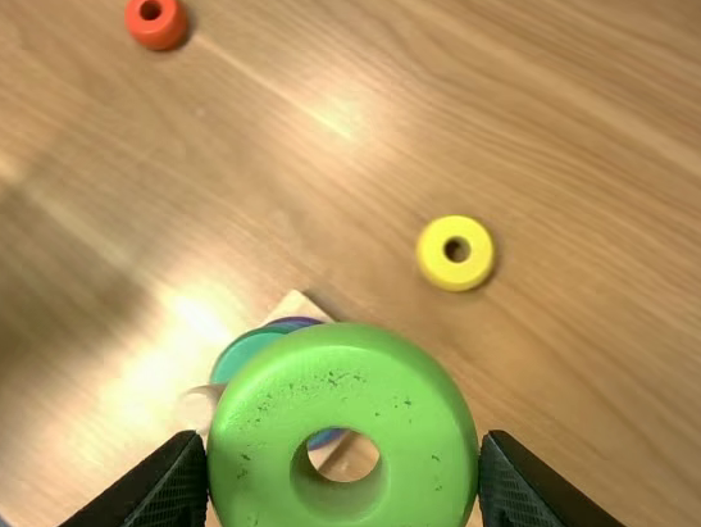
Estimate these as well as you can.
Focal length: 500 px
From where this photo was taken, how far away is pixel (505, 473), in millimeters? 78 millimeters.
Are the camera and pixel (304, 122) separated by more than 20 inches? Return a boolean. False
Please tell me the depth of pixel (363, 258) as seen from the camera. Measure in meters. 0.333 meters.
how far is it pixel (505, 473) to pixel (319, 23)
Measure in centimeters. 36.1 centimeters.
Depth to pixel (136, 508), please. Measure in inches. 2.5 inches.
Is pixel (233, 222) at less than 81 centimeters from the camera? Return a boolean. True
